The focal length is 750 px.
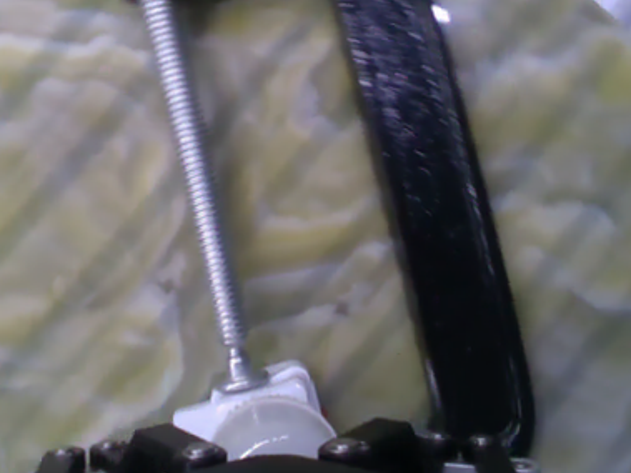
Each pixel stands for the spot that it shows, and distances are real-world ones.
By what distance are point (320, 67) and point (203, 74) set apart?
54 millimetres

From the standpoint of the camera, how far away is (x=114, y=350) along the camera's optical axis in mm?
342

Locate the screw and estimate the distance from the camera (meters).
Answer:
[198,179], 0.319 meters

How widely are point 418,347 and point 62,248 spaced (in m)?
0.17

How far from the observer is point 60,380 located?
1.116ft

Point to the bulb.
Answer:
(257, 425)

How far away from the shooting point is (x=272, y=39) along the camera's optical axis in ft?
1.14

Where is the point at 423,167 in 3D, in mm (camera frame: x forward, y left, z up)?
(340, -49, 31)

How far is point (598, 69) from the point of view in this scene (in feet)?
1.18

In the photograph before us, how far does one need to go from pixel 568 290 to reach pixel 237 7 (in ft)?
0.67

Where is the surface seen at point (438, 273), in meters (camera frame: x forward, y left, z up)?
(0.342, -0.055, -0.017)

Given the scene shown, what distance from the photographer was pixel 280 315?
0.35m

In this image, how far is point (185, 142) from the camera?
31.9 cm

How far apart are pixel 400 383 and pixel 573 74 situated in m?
0.17

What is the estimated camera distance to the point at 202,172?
0.32 metres

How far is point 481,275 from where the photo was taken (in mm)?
343
